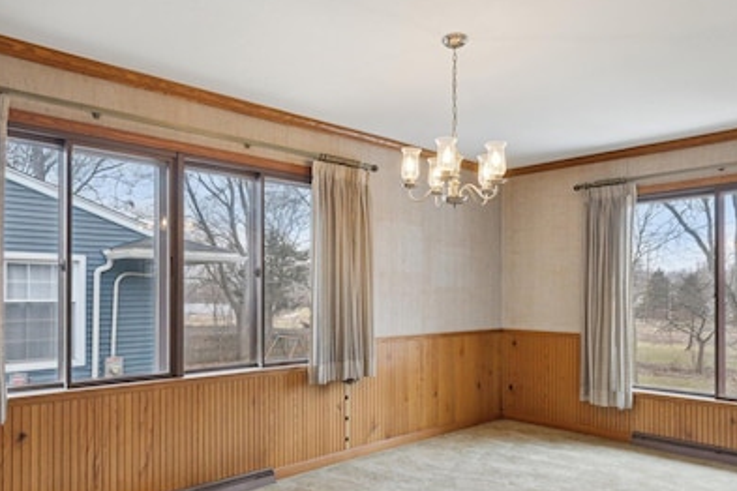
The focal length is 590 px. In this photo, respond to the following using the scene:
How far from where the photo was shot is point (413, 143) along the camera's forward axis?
5448 mm

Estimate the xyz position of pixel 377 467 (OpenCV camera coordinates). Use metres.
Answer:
(0.07, 1.78, 4.60)

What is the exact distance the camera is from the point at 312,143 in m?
4.78

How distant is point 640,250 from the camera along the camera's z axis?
5.63 meters

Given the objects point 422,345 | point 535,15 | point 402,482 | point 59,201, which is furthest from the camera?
point 422,345

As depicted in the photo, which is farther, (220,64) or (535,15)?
(220,64)

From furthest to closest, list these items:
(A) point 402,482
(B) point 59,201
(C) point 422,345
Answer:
(C) point 422,345 > (A) point 402,482 > (B) point 59,201

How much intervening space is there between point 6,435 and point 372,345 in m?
2.67

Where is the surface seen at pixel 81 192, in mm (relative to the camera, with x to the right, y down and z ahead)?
(-1745, -317, 3614)

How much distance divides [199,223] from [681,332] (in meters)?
4.29

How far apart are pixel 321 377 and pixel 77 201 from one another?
2.11 m

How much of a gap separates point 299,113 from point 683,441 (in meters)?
4.28

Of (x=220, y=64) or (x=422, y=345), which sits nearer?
(x=220, y=64)

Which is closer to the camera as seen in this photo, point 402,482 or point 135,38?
point 135,38

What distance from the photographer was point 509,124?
478 cm

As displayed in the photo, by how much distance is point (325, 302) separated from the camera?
4540 mm

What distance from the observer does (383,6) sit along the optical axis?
2.84 meters

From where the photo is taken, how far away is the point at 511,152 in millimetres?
5718

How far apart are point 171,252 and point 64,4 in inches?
63.4

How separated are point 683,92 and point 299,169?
109 inches

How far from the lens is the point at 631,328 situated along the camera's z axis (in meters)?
5.38

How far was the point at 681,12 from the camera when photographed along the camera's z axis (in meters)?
2.87

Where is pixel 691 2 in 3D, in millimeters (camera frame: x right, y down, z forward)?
(1481, -1108, 2783)
